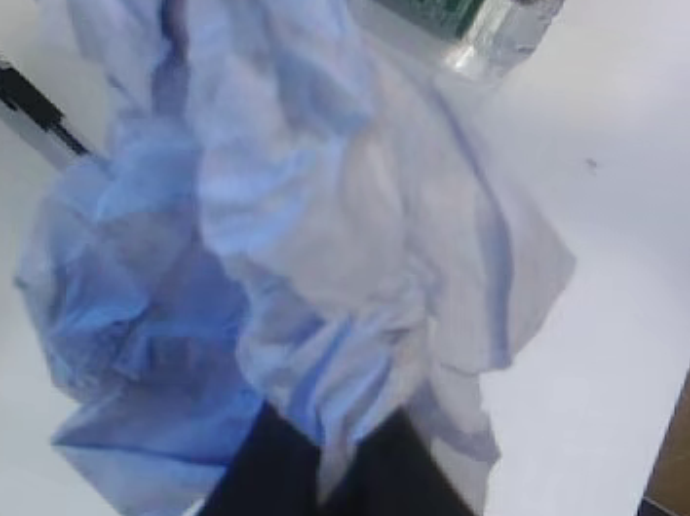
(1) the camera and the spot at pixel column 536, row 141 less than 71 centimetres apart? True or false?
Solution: True
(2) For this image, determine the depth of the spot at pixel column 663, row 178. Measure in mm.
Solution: 442 millimetres
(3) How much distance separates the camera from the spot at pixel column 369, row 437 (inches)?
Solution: 4.1 inches
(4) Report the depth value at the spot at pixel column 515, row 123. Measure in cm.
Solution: 43.6 centimetres
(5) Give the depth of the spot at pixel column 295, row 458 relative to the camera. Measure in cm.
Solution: 9.9 centimetres
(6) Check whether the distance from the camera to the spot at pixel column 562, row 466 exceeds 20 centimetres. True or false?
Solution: True
